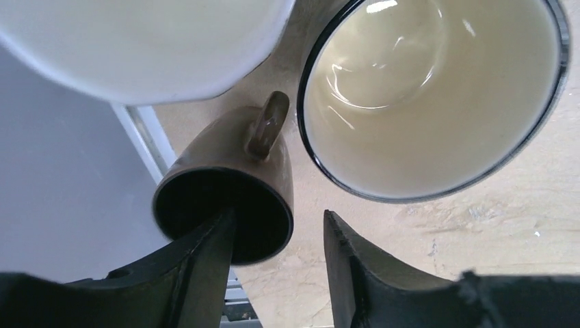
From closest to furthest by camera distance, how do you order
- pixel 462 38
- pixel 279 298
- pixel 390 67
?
pixel 462 38 < pixel 390 67 < pixel 279 298

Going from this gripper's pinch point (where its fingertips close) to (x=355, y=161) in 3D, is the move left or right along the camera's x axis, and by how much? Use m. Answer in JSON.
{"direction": "right", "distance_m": 0.035}

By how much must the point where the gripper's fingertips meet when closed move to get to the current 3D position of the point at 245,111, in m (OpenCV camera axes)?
(-0.022, -0.058, 0.034)

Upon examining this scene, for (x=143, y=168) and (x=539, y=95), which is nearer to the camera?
(x=539, y=95)

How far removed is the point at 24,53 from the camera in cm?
6.8

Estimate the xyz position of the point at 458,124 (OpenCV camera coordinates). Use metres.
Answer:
(0.077, -0.020, 0.136)

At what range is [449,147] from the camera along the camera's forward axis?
133 mm

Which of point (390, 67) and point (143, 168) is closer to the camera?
point (390, 67)

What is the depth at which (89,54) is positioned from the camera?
7.1cm

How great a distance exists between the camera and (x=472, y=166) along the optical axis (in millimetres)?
120

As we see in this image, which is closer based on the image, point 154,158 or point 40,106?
point 40,106

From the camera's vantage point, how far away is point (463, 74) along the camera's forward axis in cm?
14.7

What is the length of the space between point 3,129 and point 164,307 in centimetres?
17.2

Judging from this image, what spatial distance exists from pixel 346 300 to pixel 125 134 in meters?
0.22

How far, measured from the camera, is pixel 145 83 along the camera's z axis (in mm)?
73

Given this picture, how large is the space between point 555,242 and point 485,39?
0.24 m

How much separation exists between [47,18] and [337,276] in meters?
0.11

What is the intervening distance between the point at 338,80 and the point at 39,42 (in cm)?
14.8

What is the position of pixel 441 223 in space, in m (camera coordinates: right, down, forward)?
(0.128, 0.050, 0.255)

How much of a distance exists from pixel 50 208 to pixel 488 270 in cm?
37.2

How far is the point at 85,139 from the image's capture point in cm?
21.0

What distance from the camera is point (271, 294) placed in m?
0.33

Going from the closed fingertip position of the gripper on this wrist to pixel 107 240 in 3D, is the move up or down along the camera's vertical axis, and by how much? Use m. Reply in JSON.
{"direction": "down", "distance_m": 0.033}

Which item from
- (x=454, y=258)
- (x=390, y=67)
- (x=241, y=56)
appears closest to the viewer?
(x=241, y=56)

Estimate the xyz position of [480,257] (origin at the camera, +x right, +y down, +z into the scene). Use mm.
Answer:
(178, 87, 279)

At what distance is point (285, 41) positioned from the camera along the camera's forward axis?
0.565 ft

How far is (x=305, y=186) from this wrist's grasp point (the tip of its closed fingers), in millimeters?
89
